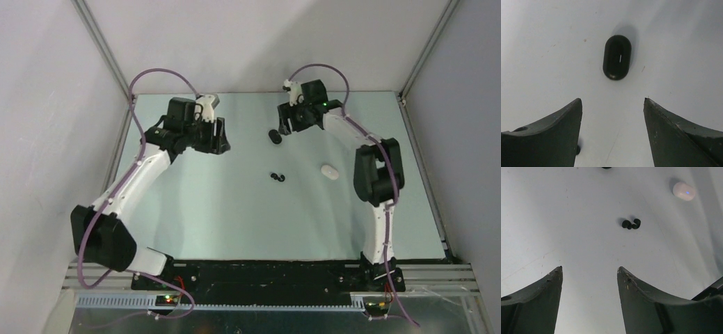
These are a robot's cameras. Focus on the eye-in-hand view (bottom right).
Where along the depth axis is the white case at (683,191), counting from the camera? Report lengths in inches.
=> 15.5
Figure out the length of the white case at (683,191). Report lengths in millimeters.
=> 64
